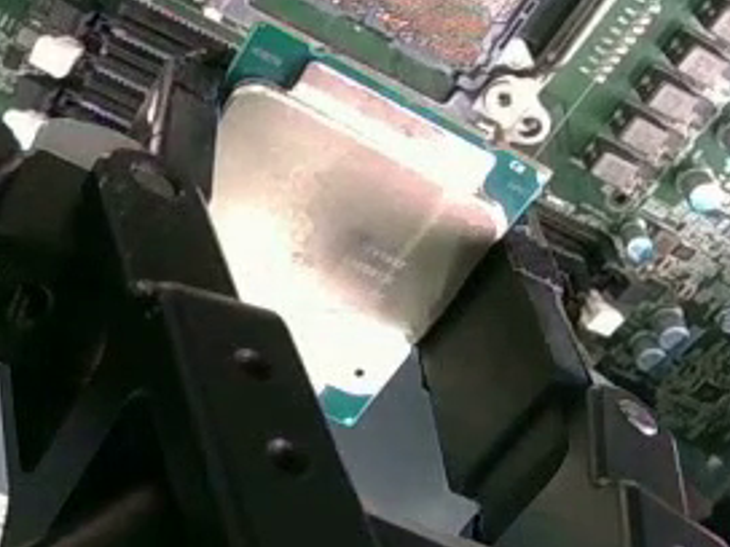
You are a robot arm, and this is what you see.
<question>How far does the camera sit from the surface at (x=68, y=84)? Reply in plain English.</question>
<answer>Estimated at 23.2cm.</answer>
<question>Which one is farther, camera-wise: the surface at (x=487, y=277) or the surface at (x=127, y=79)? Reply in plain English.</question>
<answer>The surface at (x=127, y=79) is deeper.</answer>
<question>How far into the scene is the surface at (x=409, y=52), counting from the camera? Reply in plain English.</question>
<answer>Maybe 24.0cm.</answer>
